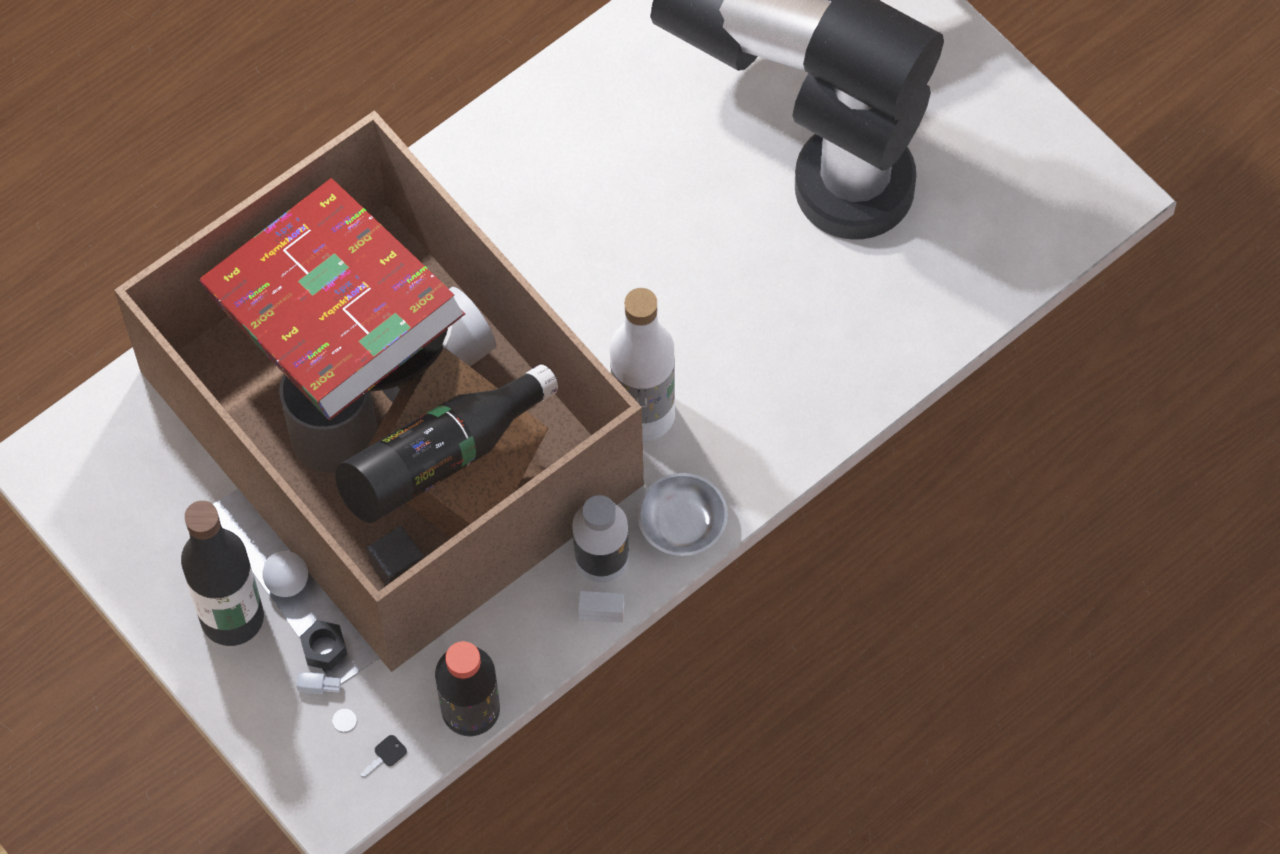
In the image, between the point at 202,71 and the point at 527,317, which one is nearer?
the point at 527,317

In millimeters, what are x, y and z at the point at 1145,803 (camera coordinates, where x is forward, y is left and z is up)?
(4077, -575, -428)

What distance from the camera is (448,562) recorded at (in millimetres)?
3203

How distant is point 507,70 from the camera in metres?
4.500

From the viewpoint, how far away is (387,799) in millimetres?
3259

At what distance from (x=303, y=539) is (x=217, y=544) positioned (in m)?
0.131

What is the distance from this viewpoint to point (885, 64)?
3.267 m

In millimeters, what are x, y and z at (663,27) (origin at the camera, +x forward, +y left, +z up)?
(3442, -23, 384)

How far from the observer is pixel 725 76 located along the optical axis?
358.0 cm

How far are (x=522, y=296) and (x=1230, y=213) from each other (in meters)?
1.378

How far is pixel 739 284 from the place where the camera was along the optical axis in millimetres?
3480

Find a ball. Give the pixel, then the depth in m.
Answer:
(284,573), 3.309 m

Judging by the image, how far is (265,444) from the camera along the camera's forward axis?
341.0 centimetres

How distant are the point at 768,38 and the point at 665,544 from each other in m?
0.484

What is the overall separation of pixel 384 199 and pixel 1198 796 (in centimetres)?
123.6

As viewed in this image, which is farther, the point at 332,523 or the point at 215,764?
the point at 215,764

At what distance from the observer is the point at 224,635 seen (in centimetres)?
330.2

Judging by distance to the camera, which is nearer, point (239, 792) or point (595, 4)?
point (239, 792)
